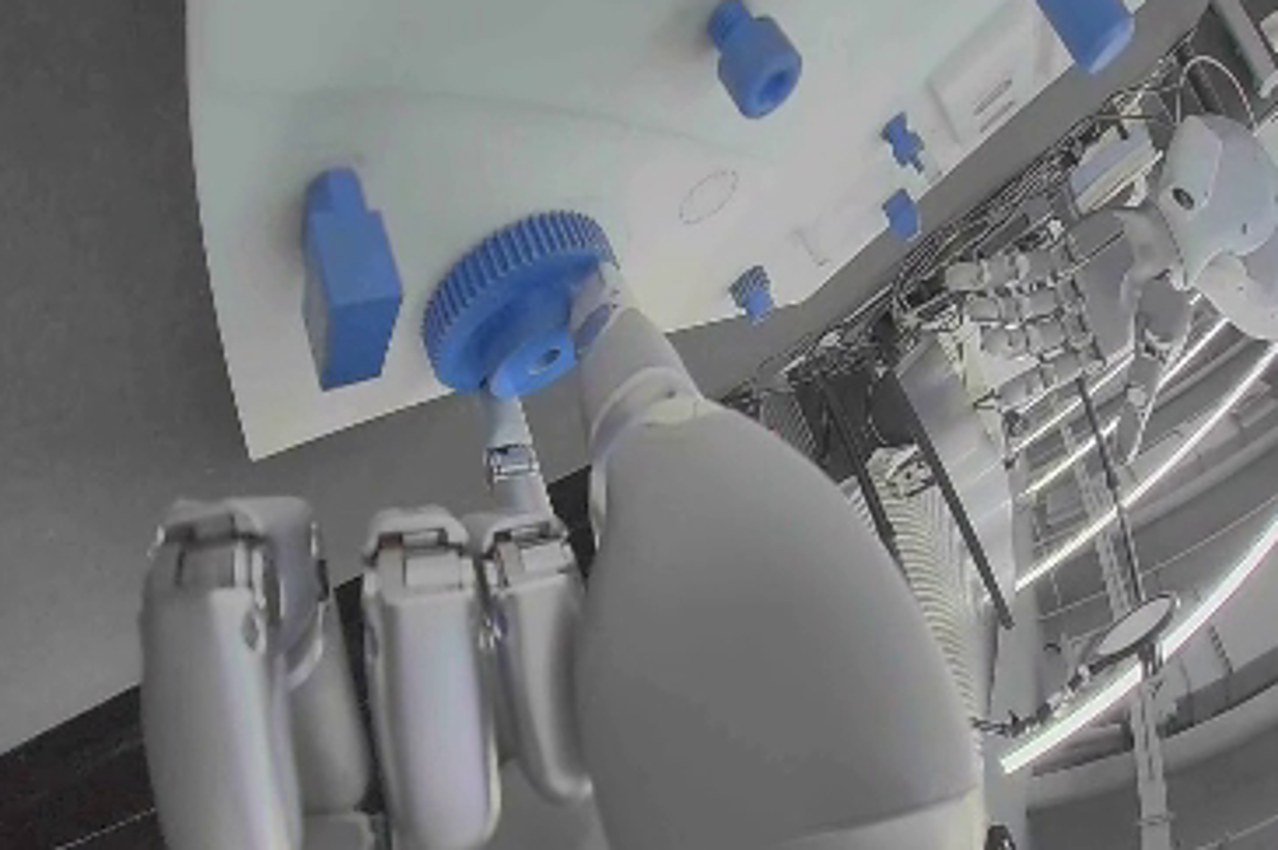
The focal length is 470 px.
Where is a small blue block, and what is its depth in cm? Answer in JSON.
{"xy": [344, 271], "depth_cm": 6.4}
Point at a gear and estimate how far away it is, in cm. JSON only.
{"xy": [512, 306], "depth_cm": 12.0}
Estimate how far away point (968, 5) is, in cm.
11.2
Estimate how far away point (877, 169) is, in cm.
20.7
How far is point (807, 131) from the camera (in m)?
0.144
